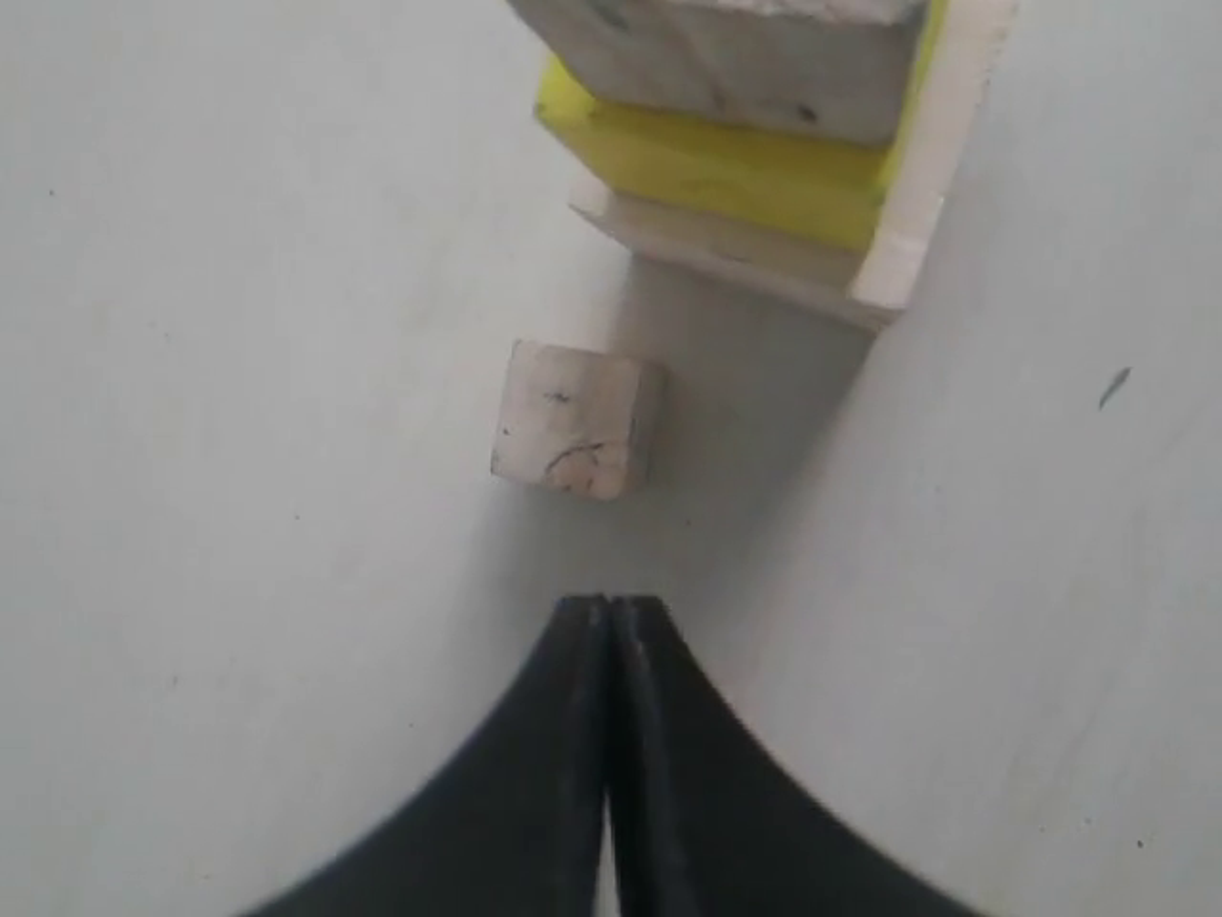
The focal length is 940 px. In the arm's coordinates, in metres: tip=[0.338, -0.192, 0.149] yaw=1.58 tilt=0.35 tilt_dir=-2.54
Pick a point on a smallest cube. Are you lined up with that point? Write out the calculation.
Smallest cube: at (579, 409)
Where the gripper would land: (724, 479)
Gap right in the image: about -0.038 m
Gap up in the image: about 0.023 m
Image right, in the arm's axes = (cos(yaw), sin(yaw)) = (cos(1.58), sin(1.58)) = (-0.009, 1.000)
Image up, in the arm's axes = (-sin(yaw), cos(yaw)) = (-1.000, -0.009)
Move = gap right * image right + gap up * image up = -0.038 * (-0.009, 1.000) + 0.023 * (-1.000, -0.009) = (-0.023, -0.038) m
New position = tip + move = (0.338, -0.192) + (-0.023, -0.038) = (0.315, -0.230) m
Length of the move = sqrt((-0.023)^2 + (-0.038)^2) = 0.044 m
Lined up (within 0.02 m)? 0.044 >= 0.02, so no
